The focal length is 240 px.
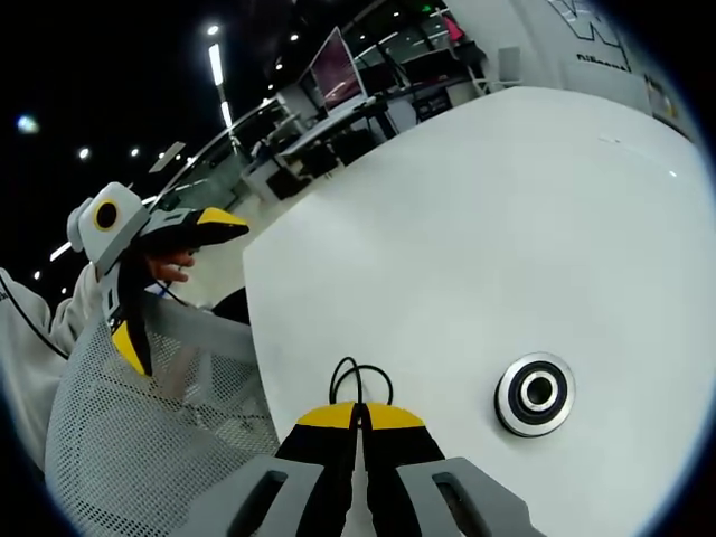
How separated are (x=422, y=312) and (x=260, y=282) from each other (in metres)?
0.243

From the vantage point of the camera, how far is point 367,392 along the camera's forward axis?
142 mm

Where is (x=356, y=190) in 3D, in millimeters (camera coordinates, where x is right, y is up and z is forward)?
(-8, 152, 361)

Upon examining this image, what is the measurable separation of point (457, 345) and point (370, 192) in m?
0.264

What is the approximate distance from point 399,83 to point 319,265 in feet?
9.351

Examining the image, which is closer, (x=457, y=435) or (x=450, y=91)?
(x=457, y=435)

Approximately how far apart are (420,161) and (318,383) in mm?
342

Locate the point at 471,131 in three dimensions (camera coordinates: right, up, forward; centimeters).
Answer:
(20.7, 28.8, 33.9)

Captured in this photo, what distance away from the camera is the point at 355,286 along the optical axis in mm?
212

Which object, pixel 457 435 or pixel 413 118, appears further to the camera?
pixel 413 118

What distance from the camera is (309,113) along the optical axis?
3943mm

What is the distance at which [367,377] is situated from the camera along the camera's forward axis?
149 mm

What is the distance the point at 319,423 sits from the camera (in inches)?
3.15

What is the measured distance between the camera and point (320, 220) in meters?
0.345

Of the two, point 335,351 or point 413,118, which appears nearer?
point 335,351

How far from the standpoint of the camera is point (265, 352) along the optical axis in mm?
214

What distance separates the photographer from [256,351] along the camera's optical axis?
222mm
